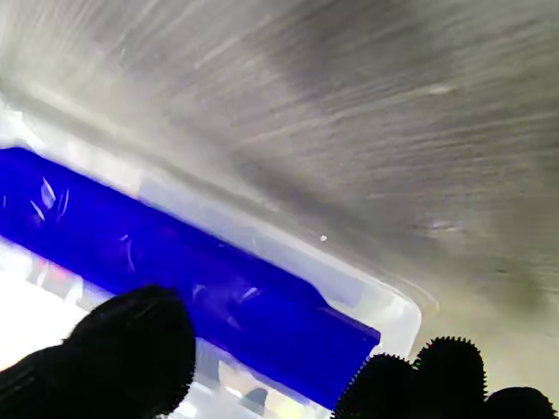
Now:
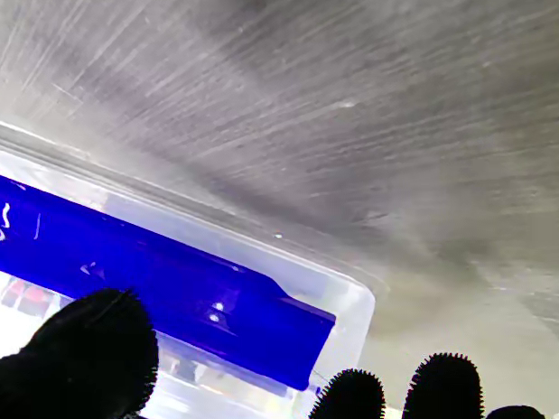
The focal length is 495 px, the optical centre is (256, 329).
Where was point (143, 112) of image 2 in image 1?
[189, 86]
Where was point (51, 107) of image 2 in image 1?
[87, 73]
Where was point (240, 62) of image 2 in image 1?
[305, 33]
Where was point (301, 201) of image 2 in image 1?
[353, 202]
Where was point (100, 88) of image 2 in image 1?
[143, 56]
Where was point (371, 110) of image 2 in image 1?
[466, 101]
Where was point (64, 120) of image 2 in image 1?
[100, 89]
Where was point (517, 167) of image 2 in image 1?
out of view
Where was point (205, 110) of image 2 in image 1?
[260, 88]
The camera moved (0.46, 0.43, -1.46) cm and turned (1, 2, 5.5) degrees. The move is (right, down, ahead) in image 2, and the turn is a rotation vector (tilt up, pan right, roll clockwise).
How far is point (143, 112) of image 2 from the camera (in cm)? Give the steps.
Match in image 1: (189, 86)
Lens distortion: small
Corrected for the turn = (189, 86) rotated by (-1, -2, -5.5) degrees = (149, 103)
Disparity in y = 103 − 112 = -9 px, too small to triangulate
Depth ≈ 12.9 cm
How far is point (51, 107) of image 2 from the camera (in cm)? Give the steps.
Match in image 1: (87, 73)
Lens distortion: small
Corrected for the turn = (87, 73) rotated by (-1, -2, -5.5) degrees = (45, 99)
Disparity in y = 99 − 107 = -8 px, too small to triangulate
Depth ≈ 15.0 cm
